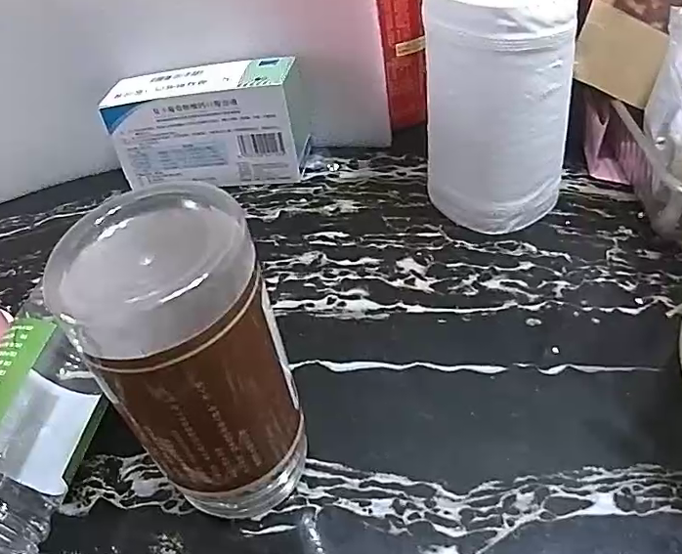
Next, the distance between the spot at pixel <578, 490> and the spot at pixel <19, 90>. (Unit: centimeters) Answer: About 42.5 centimeters, straight-line.
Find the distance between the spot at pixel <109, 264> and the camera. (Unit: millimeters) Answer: Roughly 155 millimeters from the viewpoint.
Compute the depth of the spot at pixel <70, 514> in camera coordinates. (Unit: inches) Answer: About 9.0 inches.
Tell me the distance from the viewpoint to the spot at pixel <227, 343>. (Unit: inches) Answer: Roughly 6.3 inches from the viewpoint.
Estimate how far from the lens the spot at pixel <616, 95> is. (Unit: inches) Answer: The spot at pixel <616, 95> sits about 12.9 inches away.
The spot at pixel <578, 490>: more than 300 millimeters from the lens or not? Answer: No
